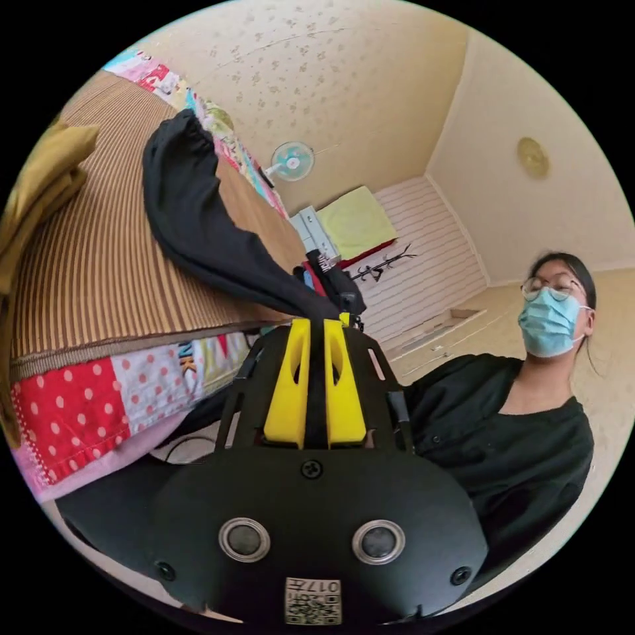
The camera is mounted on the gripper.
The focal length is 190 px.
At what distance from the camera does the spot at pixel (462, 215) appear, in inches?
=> ~95.0 inches.
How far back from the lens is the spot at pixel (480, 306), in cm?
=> ~193.2 centimetres.
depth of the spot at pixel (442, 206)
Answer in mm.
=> ~2537 millimetres.
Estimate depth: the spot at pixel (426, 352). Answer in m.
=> ~1.753 metres.
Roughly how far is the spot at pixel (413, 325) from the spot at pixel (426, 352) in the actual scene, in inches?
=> ~48.6 inches.
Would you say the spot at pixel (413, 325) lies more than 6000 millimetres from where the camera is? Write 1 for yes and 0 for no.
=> 0
